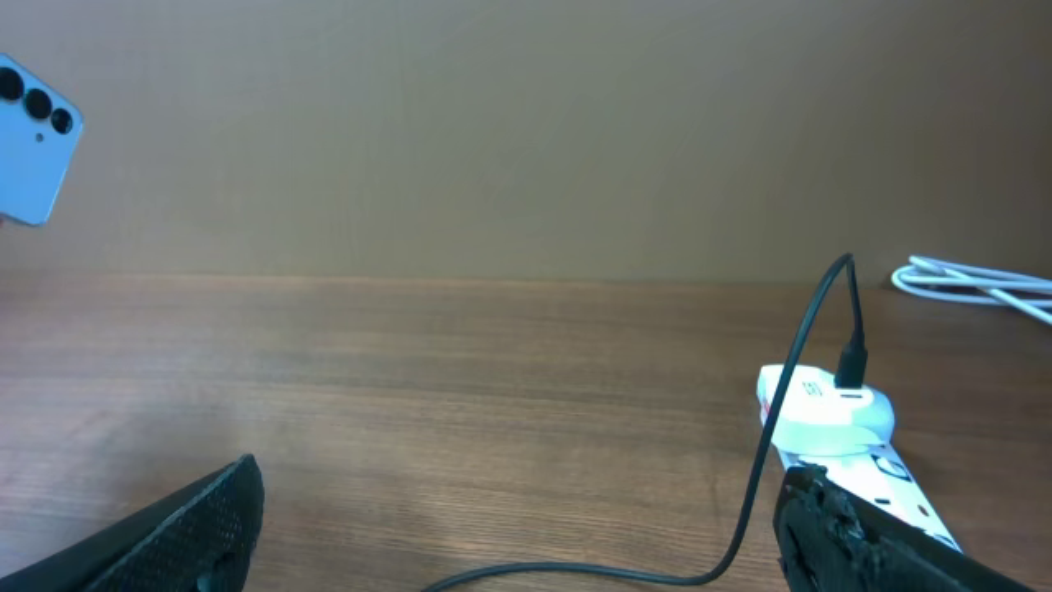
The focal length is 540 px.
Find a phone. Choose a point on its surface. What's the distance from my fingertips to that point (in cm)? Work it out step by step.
Where the fingertips would meet: at (519, 490), depth ≈ 9.5 cm
Phone: at (41, 122), depth ≈ 26.5 cm
Forward = object depth - fingertip depth = 26.5 - 9.5 = 17.0 cm
Right of the fingertips ≈ -23.9 cm
Down from the fingertips ≈ -12.1 cm
Straight-line distance = √(forward² + right² + down²) = √(17.0² + (-23.9)² + (-12.1)²) = 31.7 cm
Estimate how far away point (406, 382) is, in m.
0.465
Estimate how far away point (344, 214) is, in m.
0.654
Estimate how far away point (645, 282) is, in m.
0.634
